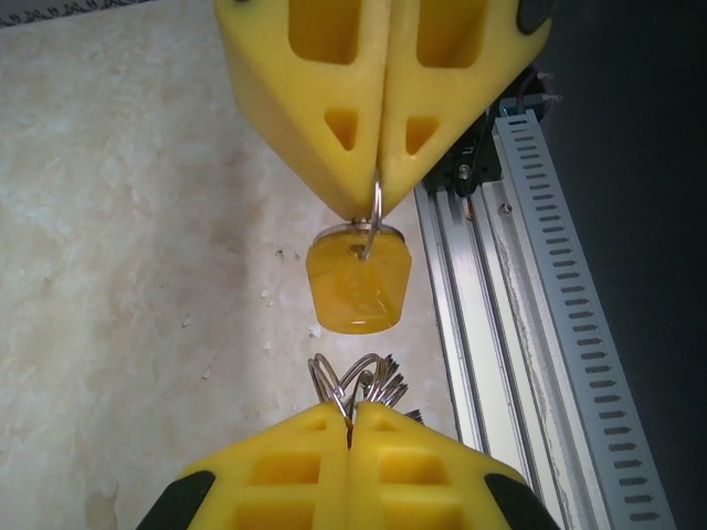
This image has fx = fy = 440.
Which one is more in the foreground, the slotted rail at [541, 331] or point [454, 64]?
point [454, 64]

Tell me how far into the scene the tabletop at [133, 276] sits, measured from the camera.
16.0 in

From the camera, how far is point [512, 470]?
2.6 in

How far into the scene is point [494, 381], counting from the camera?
13.1 in

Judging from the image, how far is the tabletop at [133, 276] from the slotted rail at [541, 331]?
14.3 in

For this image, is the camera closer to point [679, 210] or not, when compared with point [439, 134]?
no

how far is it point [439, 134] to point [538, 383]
12.2 in

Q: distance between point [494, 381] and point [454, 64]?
11.9 in

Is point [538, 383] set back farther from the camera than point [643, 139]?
no

